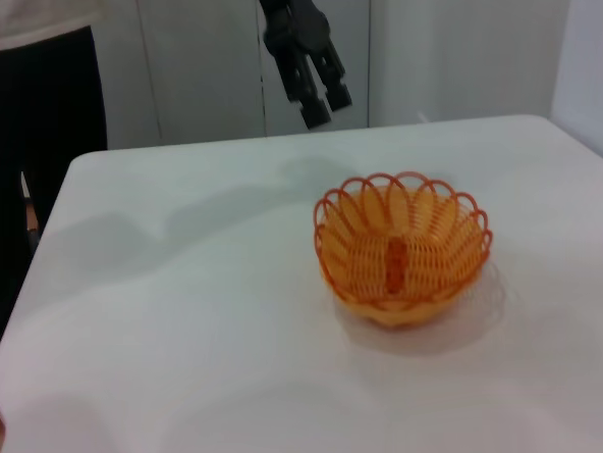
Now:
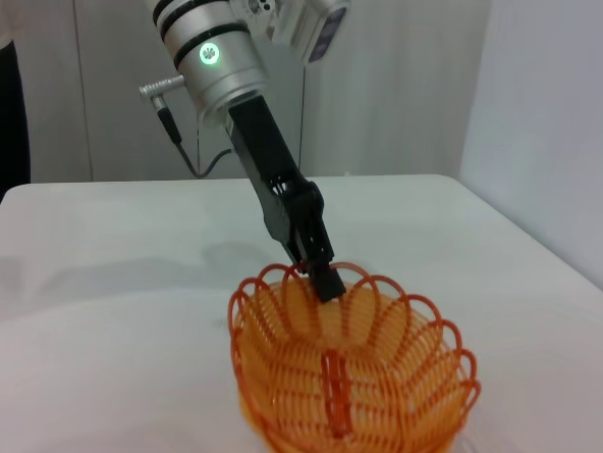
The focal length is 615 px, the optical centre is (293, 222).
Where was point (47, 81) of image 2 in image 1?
[110, 39]
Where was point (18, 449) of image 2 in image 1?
[91, 443]
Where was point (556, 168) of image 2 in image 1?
out of view
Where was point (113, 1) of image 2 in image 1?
out of view
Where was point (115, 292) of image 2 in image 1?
[183, 266]
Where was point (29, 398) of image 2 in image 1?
[100, 385]
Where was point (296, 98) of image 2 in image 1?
[363, 38]
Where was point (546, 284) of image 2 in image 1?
out of view
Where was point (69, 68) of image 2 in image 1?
[131, 24]
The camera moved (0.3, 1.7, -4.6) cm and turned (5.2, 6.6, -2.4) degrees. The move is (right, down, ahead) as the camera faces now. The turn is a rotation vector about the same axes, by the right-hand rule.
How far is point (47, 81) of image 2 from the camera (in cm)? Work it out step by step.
Same point in image 1: (110, 39)
Lens distortion: small
Corrected for the turn = (110, 39) rotated by (-5.2, -6.6, 2.4) degrees = (42, 83)
Shift in x = 42 - 47 = -5 px, too small to triangulate
Depth by eye ≈ 177.9 cm
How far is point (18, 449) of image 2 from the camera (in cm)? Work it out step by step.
Same point in image 1: (91, 443)
Lens distortion: small
Corrected for the turn = (91, 443) rotated by (-5.2, -6.6, 2.4) degrees = (-12, 510)
Shift in y = 510 - 449 = 61 px
Pixels from centre = 510 - 222 = 288 px
Depth = (focal length · move down - pixels from centre · move ahead) / shift = (615 · 1.7 - 288 · (-4.6)) / 61 = (1045.5 - (-1324.8)) / 61 = 2370.3 / 61 = 38.9 cm
